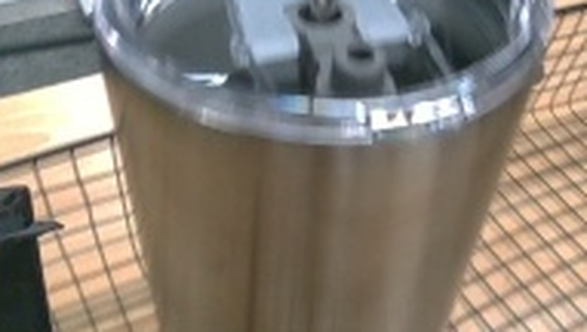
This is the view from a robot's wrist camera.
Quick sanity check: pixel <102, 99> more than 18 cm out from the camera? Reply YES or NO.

YES

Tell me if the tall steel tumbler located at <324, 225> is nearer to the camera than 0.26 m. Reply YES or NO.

YES

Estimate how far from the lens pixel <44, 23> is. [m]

It's about 1.542 m away.

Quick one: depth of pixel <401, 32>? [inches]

Close to 5.1 in.

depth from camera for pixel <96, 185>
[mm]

About 318 mm from the camera.

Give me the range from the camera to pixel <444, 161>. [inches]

The camera is 4.4 in from pixel <444, 161>.

